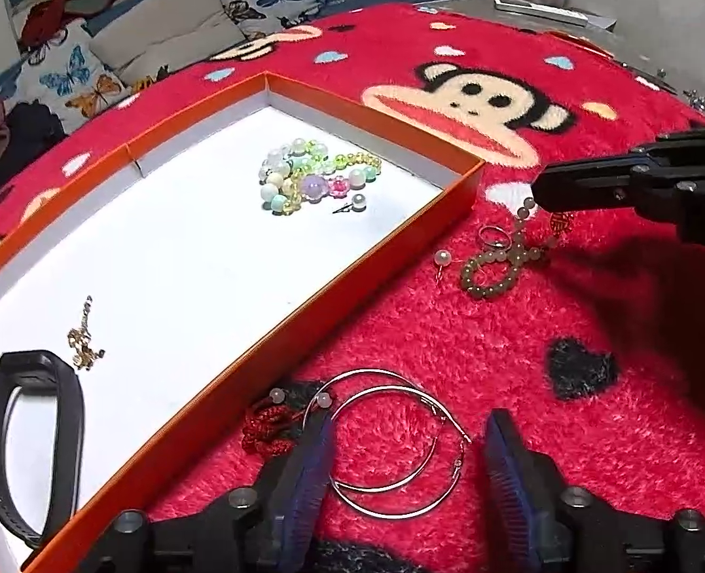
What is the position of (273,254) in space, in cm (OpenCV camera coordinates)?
(-3.8, -1.6, 19.2)

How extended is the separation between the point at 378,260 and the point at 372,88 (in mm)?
207

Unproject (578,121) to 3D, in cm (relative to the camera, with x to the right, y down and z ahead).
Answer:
(16.9, -13.2, 25.7)

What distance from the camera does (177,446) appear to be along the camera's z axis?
0.391ft

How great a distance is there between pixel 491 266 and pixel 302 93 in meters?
0.177

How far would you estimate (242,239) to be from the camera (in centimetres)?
20.0

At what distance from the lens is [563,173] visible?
0.469 ft

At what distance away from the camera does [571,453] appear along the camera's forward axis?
12.1cm

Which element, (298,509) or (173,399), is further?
(173,399)

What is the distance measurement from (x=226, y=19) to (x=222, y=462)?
1.875m

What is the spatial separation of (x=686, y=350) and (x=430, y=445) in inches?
5.15

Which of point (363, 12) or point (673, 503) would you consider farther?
point (363, 12)

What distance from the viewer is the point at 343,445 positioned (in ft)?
0.441

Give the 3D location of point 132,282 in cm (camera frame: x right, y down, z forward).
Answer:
(-11.6, -0.4, 18.9)

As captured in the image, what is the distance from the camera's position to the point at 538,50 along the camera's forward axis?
353mm

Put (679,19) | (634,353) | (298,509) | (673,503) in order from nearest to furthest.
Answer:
(298,509) → (673,503) → (634,353) → (679,19)

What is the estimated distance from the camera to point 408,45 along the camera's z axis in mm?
358

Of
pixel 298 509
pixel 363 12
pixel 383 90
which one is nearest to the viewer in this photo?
pixel 298 509

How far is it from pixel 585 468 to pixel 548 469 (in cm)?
5.5

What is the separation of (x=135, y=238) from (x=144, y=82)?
4.285 feet

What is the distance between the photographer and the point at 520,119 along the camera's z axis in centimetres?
26.3

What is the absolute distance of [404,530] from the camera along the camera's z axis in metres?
0.113

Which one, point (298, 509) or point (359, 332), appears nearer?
point (298, 509)
